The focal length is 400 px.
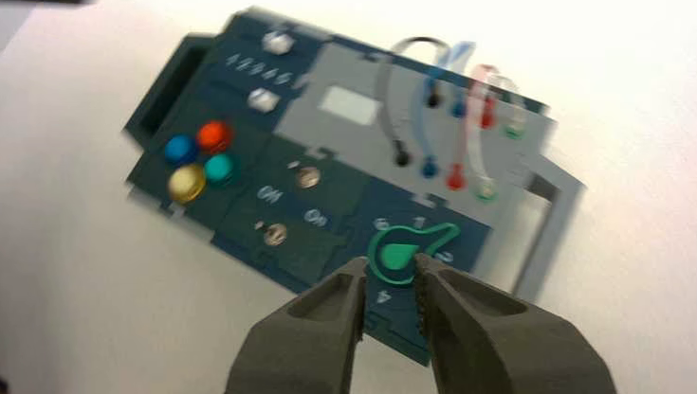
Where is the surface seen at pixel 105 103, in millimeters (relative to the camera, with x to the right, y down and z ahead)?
(-314, -121, 535)

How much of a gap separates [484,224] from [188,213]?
24.3cm

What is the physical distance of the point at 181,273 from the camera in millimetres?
435

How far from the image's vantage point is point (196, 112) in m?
0.379

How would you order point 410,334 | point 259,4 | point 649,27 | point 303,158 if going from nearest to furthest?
point 410,334
point 303,158
point 649,27
point 259,4

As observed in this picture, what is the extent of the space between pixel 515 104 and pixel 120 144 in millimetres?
455

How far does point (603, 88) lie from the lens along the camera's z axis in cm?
39.0

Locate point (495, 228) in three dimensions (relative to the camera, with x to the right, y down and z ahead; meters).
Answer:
(0.107, 0.023, 0.287)

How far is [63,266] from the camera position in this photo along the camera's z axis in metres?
0.474

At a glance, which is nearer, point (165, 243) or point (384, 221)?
point (384, 221)

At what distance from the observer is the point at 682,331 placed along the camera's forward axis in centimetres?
31.3

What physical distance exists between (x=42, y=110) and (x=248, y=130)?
1.262 feet

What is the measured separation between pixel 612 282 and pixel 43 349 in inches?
22.73

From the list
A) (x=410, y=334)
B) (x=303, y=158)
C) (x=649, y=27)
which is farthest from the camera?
(x=649, y=27)

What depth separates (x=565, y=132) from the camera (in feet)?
1.264

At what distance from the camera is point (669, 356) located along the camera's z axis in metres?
0.310

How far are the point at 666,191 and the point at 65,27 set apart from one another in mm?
778

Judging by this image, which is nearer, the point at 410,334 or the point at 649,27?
the point at 410,334

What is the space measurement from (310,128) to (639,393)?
0.344m

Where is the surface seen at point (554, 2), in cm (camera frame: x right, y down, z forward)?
(22.6, -21.4, 43.2)

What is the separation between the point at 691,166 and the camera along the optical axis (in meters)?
0.349

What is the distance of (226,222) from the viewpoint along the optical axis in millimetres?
338
